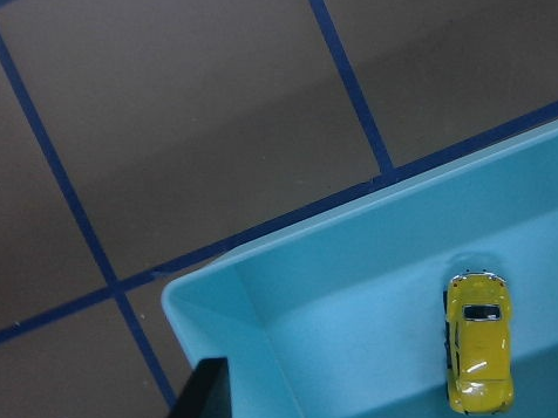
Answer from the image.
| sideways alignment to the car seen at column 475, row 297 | Right: 7.3 centimeters. |
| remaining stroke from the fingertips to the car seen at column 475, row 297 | 21.5 centimeters. |
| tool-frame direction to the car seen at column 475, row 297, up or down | Down. |
